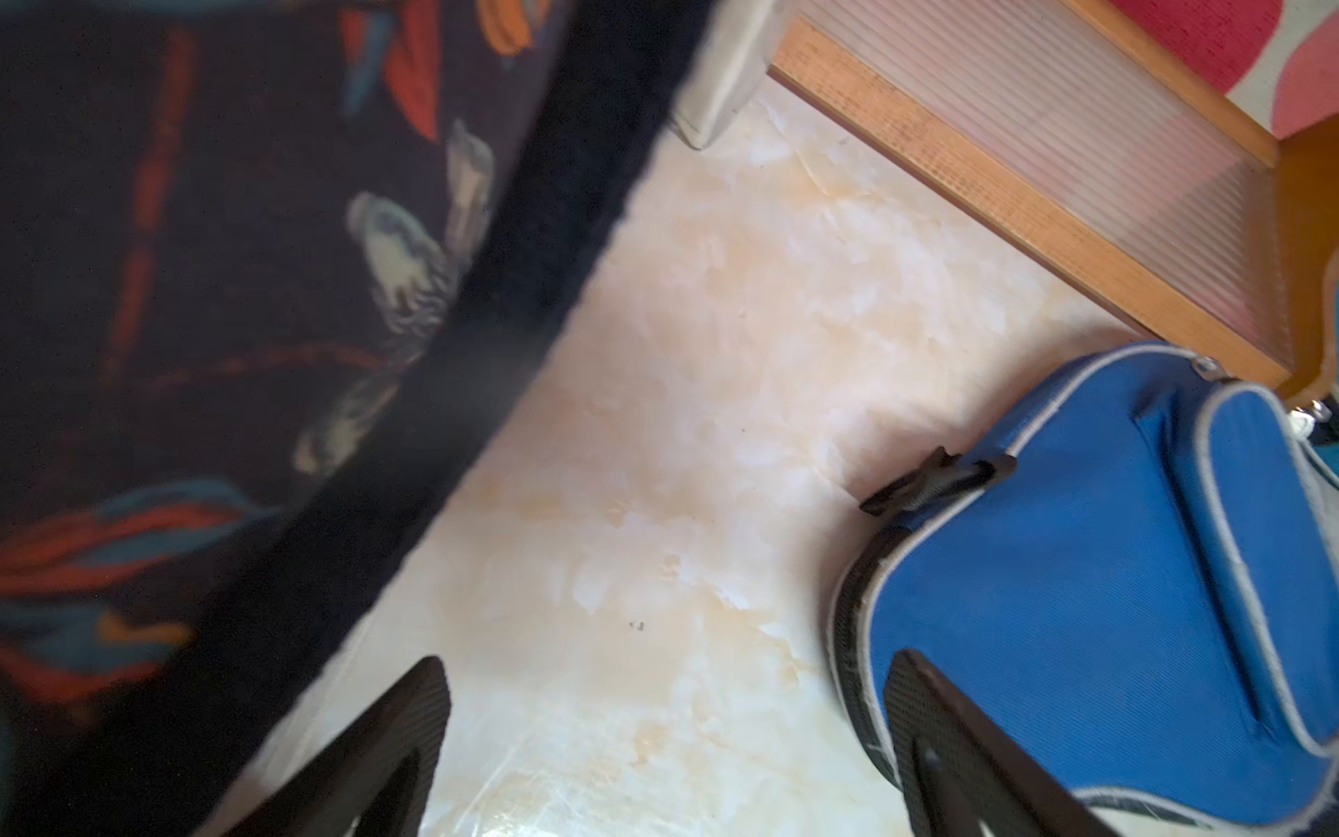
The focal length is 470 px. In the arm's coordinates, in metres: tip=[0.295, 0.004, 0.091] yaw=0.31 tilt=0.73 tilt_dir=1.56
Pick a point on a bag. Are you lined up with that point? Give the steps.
Bag: at (1104, 565)
Going straight down, the gripper lands at: (602, 608)
Gap right in the picture ~ 0.193 m
Gap up in the picture ~ 0.013 m
Picture right, in the arm's axes = (cos(yaw), sin(yaw)) = (cos(0.31), sin(0.31)) = (0.952, 0.305)
Picture up, in the arm's axes = (-sin(yaw), cos(yaw)) = (-0.305, 0.952)
Move = gap right * picture right + gap up * picture up = 0.193 * (0.952, 0.305) + 0.013 * (-0.305, 0.952) = (0.180, 0.071) m
Target = tip + move = (0.295, 0.004) + (0.180, 0.071) = (0.475, 0.075) m
Length of the move = sqrt(0.180**2 + 0.071**2) = 0.193 m
Lined up (within 0.02 m)? 0.193 >= 0.02, so no
